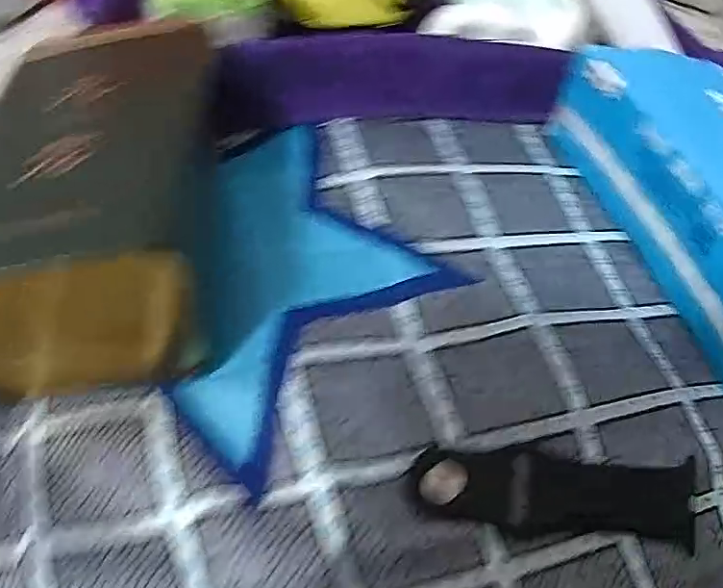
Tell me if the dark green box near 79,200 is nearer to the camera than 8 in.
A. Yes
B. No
A
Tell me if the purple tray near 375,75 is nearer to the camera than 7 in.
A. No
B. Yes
A
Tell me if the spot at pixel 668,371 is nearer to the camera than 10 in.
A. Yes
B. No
A
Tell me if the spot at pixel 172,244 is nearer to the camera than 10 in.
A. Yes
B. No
A
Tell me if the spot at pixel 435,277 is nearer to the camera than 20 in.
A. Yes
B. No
A
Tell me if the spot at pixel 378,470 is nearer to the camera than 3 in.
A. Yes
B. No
B
